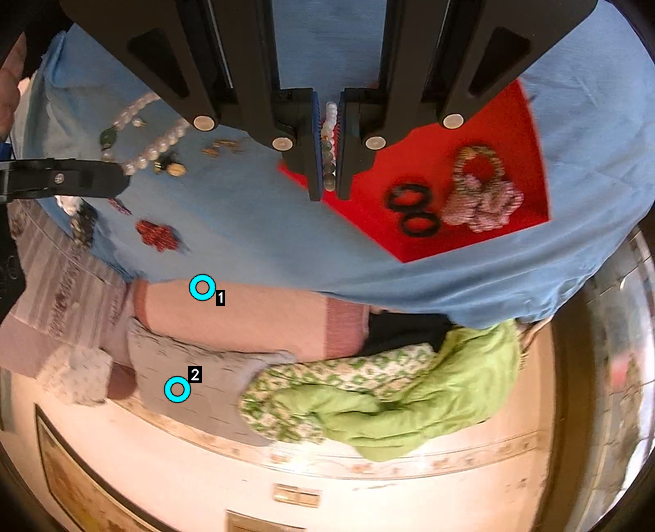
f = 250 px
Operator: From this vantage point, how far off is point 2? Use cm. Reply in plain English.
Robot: 65.8 centimetres.
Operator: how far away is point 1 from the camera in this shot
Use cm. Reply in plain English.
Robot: The depth is 69.5 centimetres.
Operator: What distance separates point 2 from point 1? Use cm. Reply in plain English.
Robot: My estimate is 38.3 centimetres.
